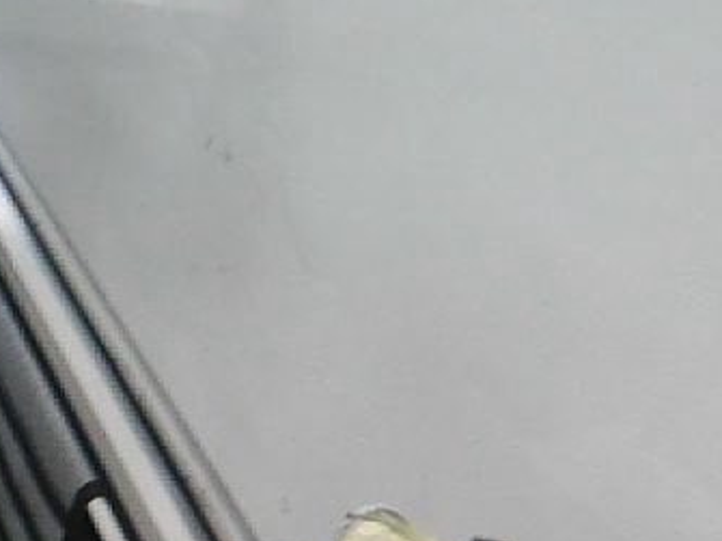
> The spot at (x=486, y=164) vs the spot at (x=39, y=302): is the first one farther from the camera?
nope
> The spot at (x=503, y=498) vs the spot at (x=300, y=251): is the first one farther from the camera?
nope
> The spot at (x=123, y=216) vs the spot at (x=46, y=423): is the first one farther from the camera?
nope
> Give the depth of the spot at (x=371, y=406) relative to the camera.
35.7 cm
